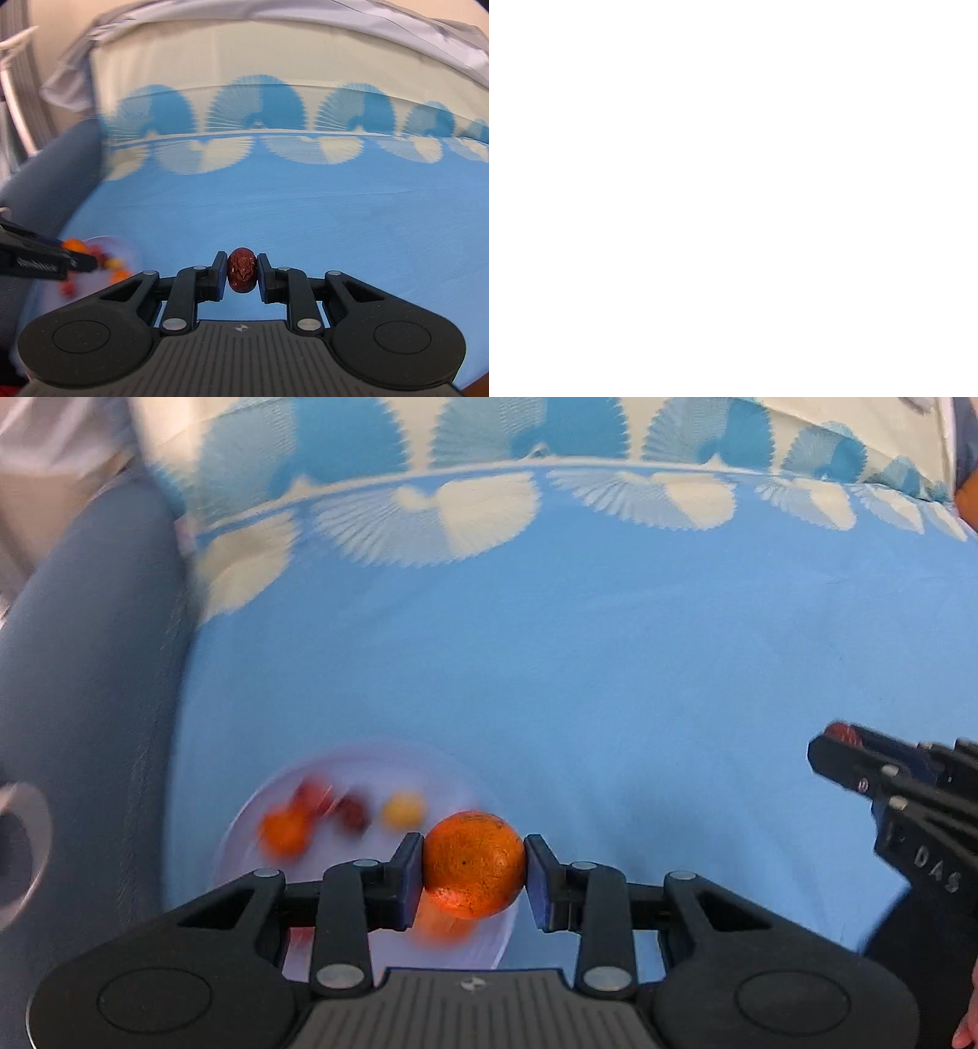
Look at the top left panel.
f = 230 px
Work out how far the wrinkled red date located at column 242, row 270 is from the camera's viewpoint. Use mm. -> 121 mm
Estimate the distance between the camera and the spot at column 177, row 112. Use mm. -> 589 mm
Depth to the spot at column 357, row 31, please. Use mm. -> 447 mm
Depth of the spot at column 101, row 187 from the viewer, in mm? -> 534 mm
What distance separates the spot at column 357, row 31 from the wrinkled red date located at column 242, row 270, in mm? -> 701 mm
Tell me which of the spot at column 224, row 115 and the spot at column 61, row 159 is more distant from the lens. -> the spot at column 224, row 115
Tell me how far into the scene the spot at column 389, row 132 sits, measured from the camera. Use mm. -> 585 mm
depth of the spot at column 377, row 83
Use mm. -> 516 mm
